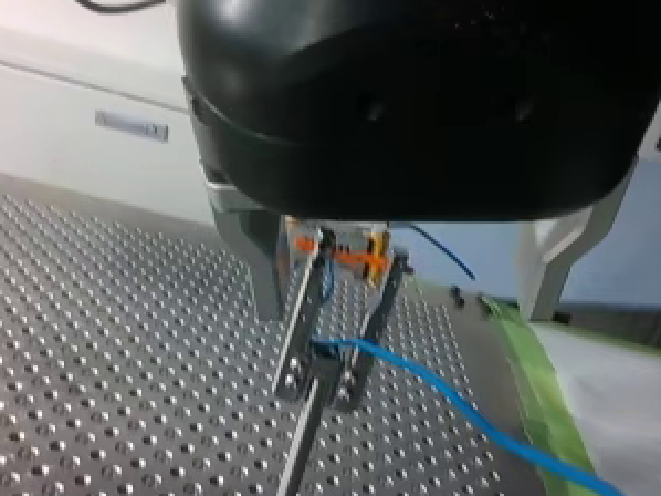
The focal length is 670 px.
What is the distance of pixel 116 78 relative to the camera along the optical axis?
3.728 ft

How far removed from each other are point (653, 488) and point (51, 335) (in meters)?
0.408

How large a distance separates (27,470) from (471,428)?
273 mm

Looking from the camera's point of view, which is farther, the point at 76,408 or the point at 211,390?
the point at 211,390

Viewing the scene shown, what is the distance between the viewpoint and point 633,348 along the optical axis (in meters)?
0.693

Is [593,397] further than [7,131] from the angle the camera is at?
No

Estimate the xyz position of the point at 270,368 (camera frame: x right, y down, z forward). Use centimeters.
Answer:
(-4.1, 8.2, 45.8)

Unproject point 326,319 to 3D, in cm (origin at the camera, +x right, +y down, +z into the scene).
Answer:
(-0.4, 6.0, 55.7)

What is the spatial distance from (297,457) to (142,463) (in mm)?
129

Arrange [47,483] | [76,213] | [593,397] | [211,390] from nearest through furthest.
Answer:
[47,483]
[211,390]
[593,397]
[76,213]

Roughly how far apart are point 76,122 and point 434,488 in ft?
3.144

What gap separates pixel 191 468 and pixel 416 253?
1.598 feet

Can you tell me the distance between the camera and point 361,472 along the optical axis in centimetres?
37.4

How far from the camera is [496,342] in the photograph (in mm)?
605

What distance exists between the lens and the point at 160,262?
0.583 metres

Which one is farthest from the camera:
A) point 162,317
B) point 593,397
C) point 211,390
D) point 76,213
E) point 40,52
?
point 40,52

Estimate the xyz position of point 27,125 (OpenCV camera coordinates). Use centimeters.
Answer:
(-49.8, -20.1, 113.7)

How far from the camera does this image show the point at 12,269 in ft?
1.649

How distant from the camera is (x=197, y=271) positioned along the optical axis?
58.2cm

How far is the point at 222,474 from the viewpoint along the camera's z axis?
34.5 cm

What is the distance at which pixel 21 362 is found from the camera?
0.395 m

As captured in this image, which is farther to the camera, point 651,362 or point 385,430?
point 651,362

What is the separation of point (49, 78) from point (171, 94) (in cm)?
19.2
